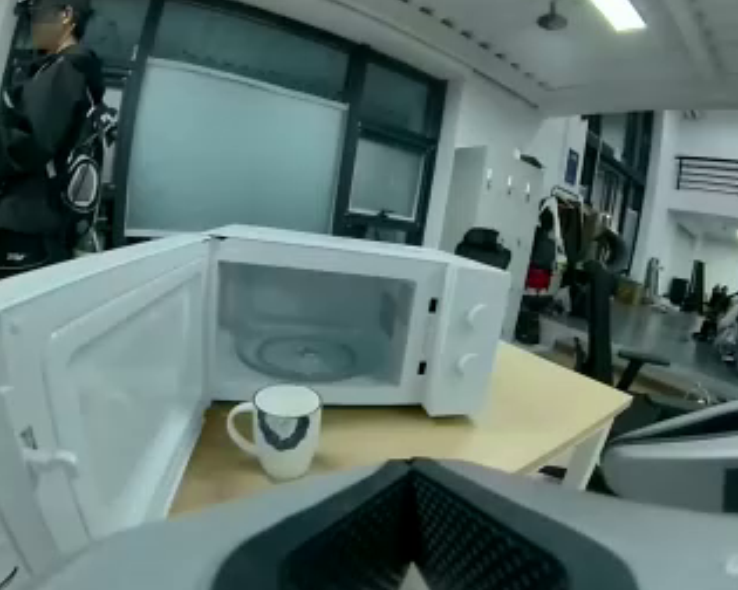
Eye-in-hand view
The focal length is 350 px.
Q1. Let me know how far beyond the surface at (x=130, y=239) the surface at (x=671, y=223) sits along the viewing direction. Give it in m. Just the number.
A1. 2.27

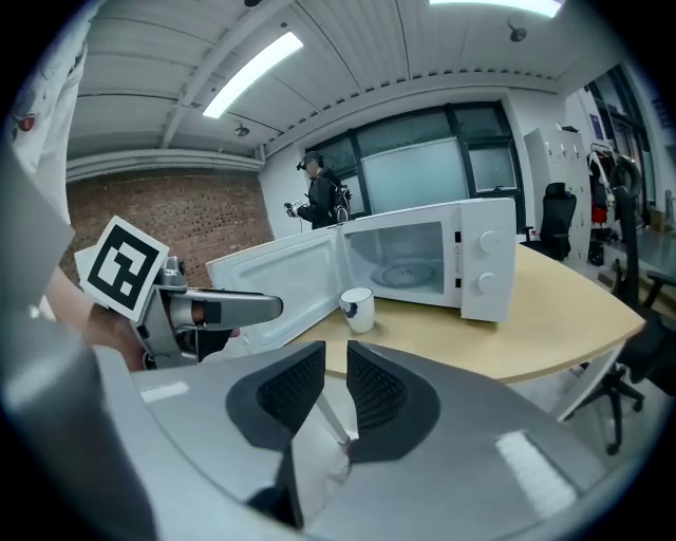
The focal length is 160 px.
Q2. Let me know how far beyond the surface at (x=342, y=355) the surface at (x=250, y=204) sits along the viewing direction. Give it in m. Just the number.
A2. 2.48

